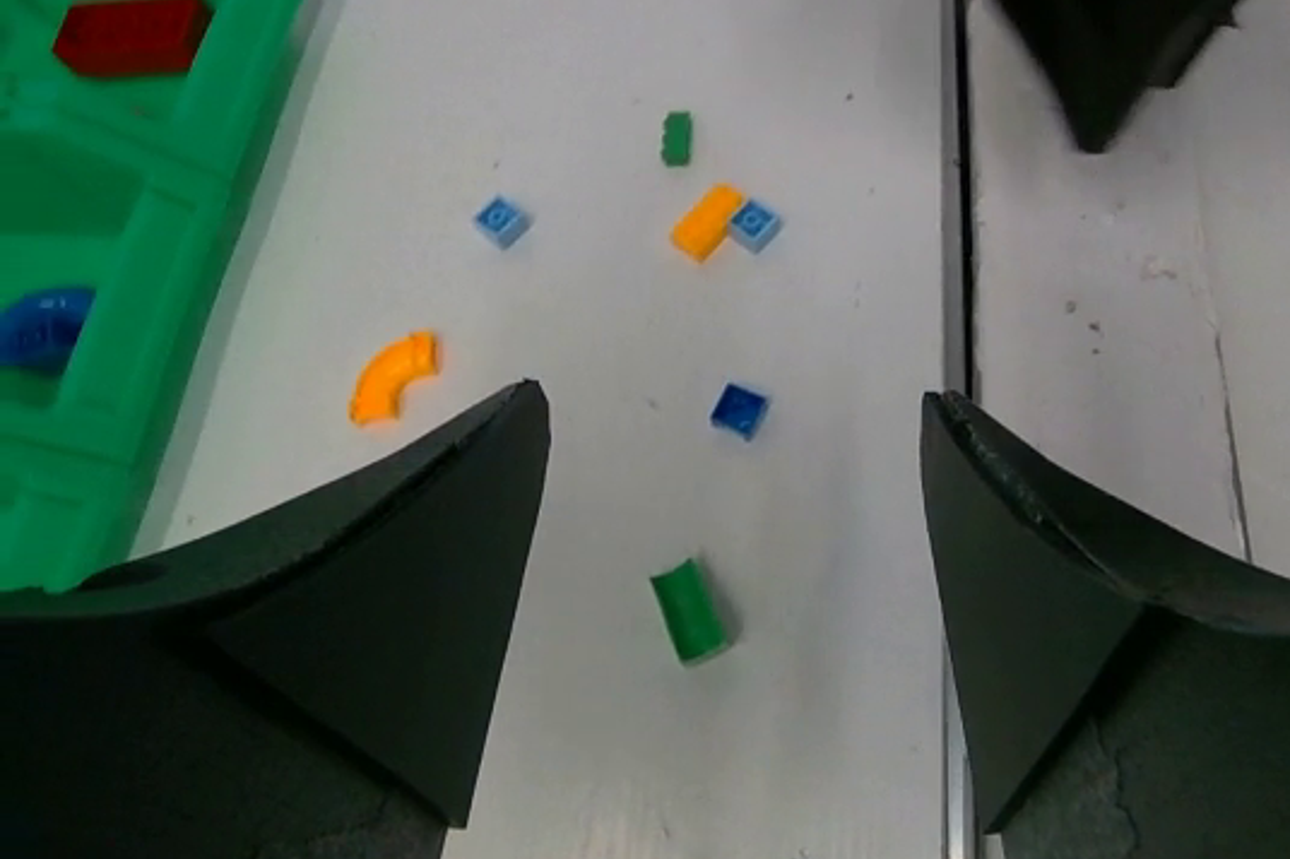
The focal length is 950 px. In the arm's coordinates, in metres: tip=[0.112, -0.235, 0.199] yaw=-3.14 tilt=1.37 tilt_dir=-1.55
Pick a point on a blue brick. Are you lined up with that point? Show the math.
Blue brick: at (740, 407)
Spot straight below the gripper: (795, 613)
Offset right in the picture: about -0.020 m
Offset up in the picture: about 0.073 m
Picture right, in the arm's axes = (cos(yaw), sin(yaw)) = (cos(-3.14), sin(-3.14)) = (-1.000, -0.002)
Picture up, in the arm's axes = (-sin(yaw), cos(yaw)) = (0.002, -1.000)
Move = offset right * picture right + offset up * picture up = -0.020 * (-1.000, -0.002) + 0.073 * (0.002, -1.000) = (0.020, -0.073) m
New position = tip + move = (0.112, -0.235) + (0.020, -0.073) = (0.132, -0.308) m
Length of the move = sqrt(0.020^2 + (-0.073)^2) = 0.076 m
Lined up (within 0.02 m)? 0.076 >= 0.02, so no
